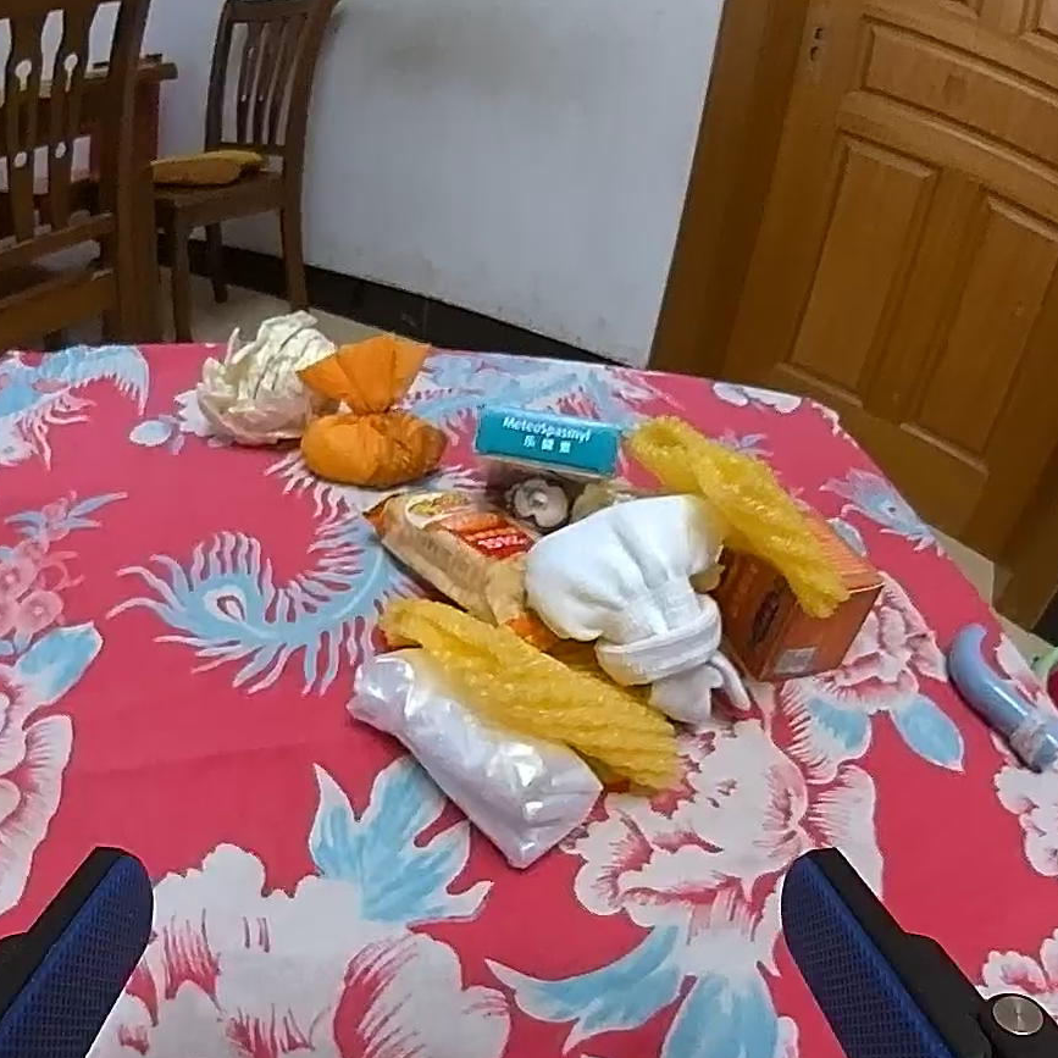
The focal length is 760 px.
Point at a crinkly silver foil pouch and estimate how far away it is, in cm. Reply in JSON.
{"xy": [474, 749], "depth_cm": 19.4}
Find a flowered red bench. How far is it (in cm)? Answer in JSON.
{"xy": [28, 658], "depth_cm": 23.3}
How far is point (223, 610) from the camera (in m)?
0.26
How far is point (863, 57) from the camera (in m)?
1.01
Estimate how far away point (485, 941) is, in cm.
18.5
